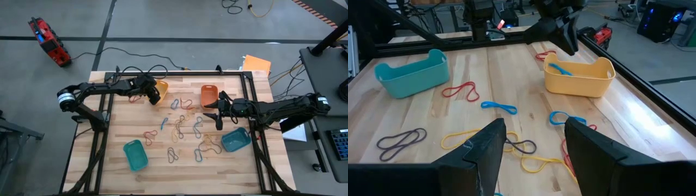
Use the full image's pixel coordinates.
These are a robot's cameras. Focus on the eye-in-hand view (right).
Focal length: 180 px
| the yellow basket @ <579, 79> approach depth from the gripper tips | 265 mm. |
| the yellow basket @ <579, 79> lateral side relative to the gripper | Right. |
